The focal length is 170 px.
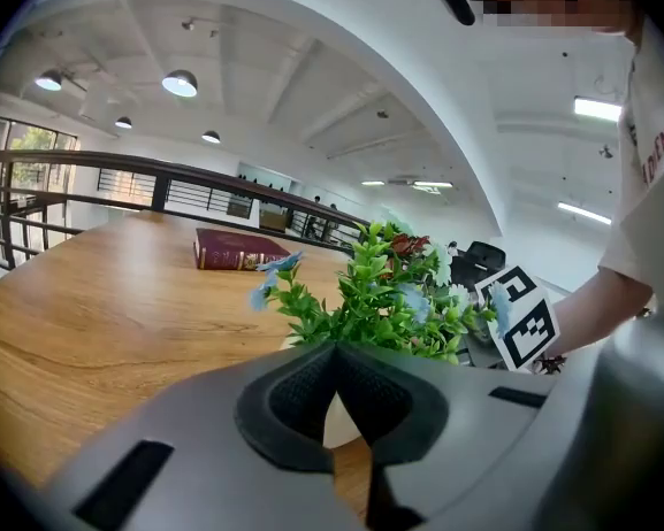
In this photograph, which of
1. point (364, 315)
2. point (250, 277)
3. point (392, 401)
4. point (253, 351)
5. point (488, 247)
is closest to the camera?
point (392, 401)

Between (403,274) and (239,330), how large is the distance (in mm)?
203

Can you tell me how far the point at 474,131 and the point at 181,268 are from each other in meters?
2.814

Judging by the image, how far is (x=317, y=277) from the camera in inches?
19.23

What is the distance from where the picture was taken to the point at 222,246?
0.330m

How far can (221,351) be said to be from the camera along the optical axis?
16.2cm

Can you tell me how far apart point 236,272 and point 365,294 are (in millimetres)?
314

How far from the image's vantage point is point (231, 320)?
0.700ft

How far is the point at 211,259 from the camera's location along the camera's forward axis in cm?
29.9

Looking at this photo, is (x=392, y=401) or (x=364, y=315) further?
(x=364, y=315)

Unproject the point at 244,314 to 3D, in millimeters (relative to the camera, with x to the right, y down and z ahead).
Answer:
(-127, 72, 235)

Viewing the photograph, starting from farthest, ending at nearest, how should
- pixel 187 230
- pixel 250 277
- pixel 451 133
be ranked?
pixel 451 133 > pixel 187 230 > pixel 250 277

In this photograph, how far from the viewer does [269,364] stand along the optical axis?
74mm

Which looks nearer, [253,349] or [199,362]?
[199,362]

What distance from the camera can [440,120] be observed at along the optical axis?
1073 millimetres

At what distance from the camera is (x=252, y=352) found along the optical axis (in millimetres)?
179

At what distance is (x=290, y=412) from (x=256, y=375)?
0.024 meters

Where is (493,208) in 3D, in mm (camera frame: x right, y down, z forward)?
(2794, -963, 2271)

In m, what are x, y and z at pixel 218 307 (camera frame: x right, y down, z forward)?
(-0.164, 0.062, 0.224)

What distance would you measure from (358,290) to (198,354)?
0.573ft

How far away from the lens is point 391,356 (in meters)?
0.080

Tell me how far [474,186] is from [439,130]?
48.64 inches
